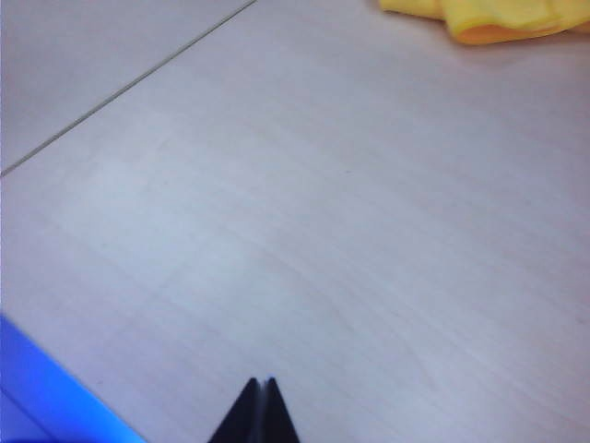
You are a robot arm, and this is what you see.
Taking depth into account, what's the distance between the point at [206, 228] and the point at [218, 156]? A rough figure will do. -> 0.05 m
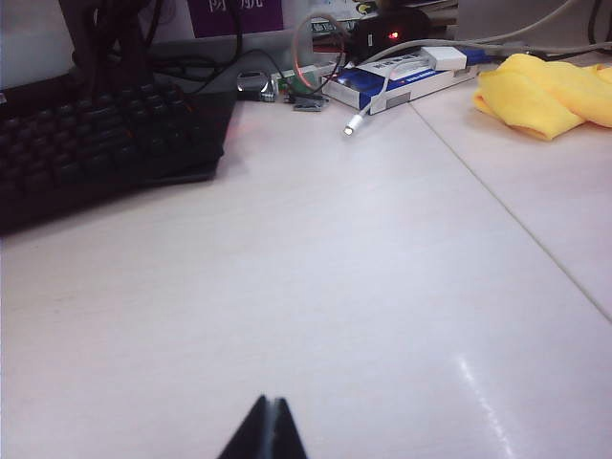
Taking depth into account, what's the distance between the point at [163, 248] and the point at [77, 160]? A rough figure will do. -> 0.12 m
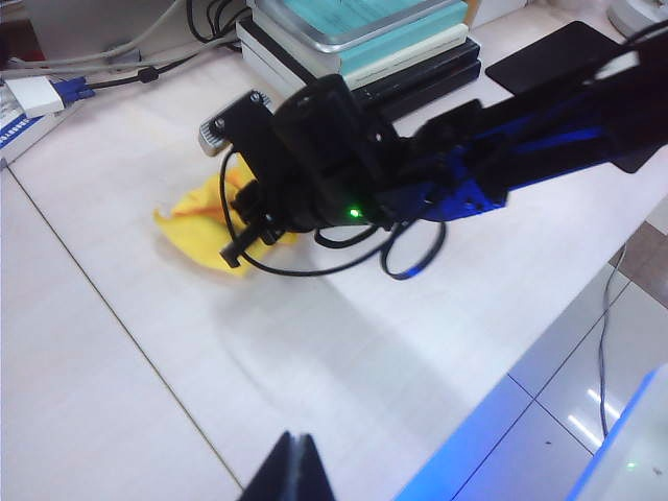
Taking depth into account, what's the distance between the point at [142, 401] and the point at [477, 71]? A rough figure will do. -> 0.63 m
